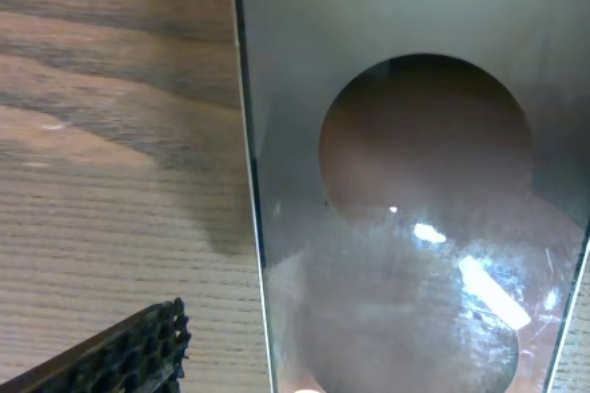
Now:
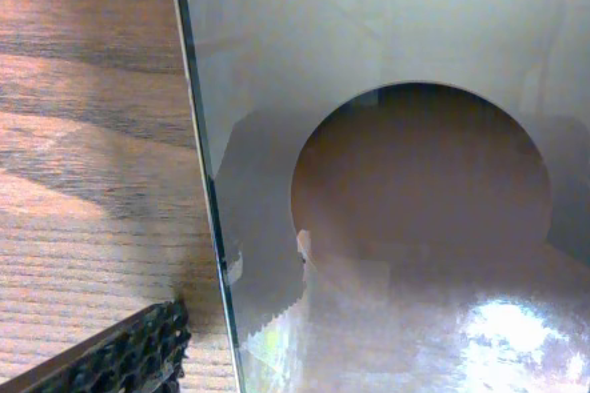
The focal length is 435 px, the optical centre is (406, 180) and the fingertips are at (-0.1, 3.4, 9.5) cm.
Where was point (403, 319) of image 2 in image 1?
[407, 256]
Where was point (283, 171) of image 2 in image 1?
[312, 131]
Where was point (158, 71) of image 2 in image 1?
[209, 41]
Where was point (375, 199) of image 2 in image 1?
[388, 152]
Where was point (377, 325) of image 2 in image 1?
[385, 262]
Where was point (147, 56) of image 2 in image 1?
[200, 28]
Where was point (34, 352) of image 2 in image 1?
[84, 287]
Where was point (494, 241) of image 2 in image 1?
[486, 190]
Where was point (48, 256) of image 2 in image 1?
[103, 200]
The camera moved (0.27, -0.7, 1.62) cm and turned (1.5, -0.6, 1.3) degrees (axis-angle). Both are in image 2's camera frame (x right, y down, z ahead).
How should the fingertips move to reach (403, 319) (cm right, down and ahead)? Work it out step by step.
Match in image 1: (407, 256)
Lens distortion: small
Without the rotation = (407, 256) rotated by (-1.5, 0.6, -1.3) degrees = (413, 268)
Parallax in y = 268 − 319 = -51 px
Pixels from centre = 268 − 180 = 88 px
Depth = (focal length × move down − pixels from centre × move ahead) / parallax = (435 × (-0.7) − 88 × 1.62) / (-51) = (-304.5 − 142.56) / (-51) = -447.06 / (-51) = 8.8 cm
Right of the camera = (x − centre x) × depth / focal length = (403 − 406) × 8.8 / 435 = -0.1 cm
Down from the camera = (y − centre y) × depth / focal length = (319 − 180) × 8.8 / 435 = 2.8 cm
From the fingertips = (right, down, depth) − fingertips = (-0.1, 2.8, 8.8) − (-0.1, 3.4, 9.5) = (0.0, -0.6, -0.7) cm
Would closing now pinch that exact spot? yes
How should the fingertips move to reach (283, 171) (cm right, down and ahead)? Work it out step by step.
Match in image 1: (312, 131)
Lens distortion: small
Without the rotation = (312, 131) rotated by (-1.5, 0.6, -1.3) degrees = (316, 145)
Parallax in x = 316 − 283 = 33 px
Pixels from centre = 316 − 406 = -90 px
Depth = (focal length × move right − pixels from centre × move ahead) / parallax = (435 × 0.27 − (-90) × 1.62) / 33 = (117.45 − (-145.8)) / 33 = 263.25 / 33 = 8.0 cm
Right of the camera = (x − centre x) × depth / focal length = (283 − 406) × 8.0 / 435 = -2.3 cm
Down from the camera = (y − centre y) × depth / focal length = (171 − 180) × 8.0 / 435 = -0.2 cm
From the fingertips = (right, down, depth) − fingertips = (-2.3, -0.2, 8.0) − (-0.1, 3.4, 9.5) = (-2.2, -3.6, -1.5) cm
Would closing now pinch that exact spot? no
